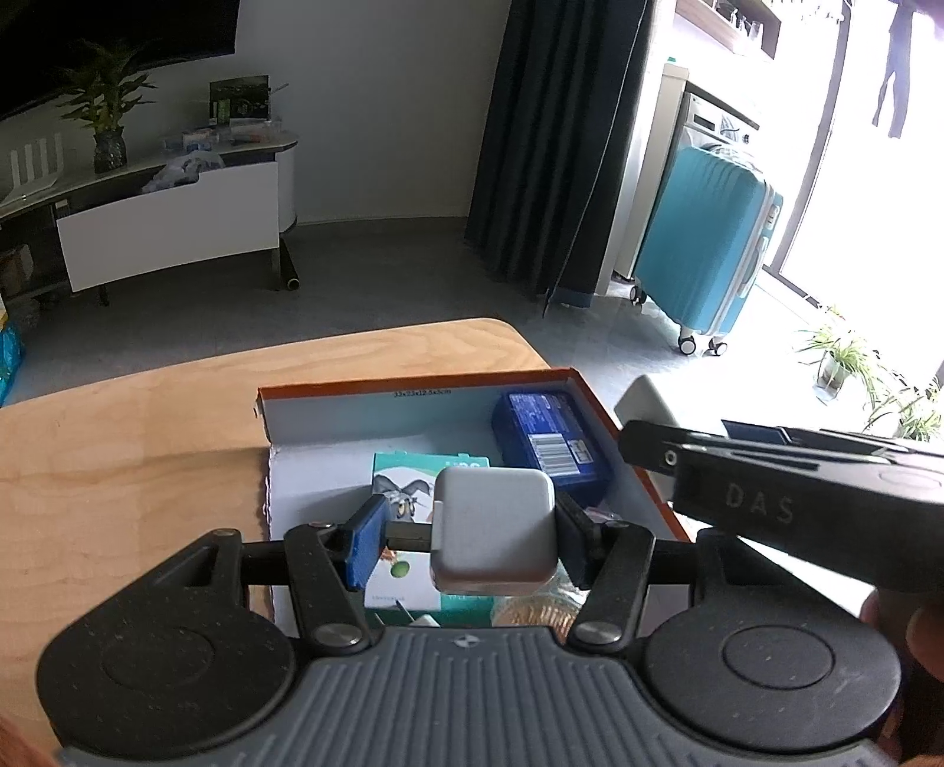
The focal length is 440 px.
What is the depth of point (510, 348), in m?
0.41
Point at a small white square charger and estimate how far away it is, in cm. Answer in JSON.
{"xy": [495, 531], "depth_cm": 12.2}
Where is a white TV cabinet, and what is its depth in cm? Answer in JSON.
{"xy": [171, 224], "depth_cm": 77.1}
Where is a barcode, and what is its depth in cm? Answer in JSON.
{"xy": [548, 443], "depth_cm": 26.8}
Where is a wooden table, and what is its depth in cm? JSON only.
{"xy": [118, 472], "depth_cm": 22.9}
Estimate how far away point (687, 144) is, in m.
1.20
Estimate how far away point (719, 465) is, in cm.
9.0
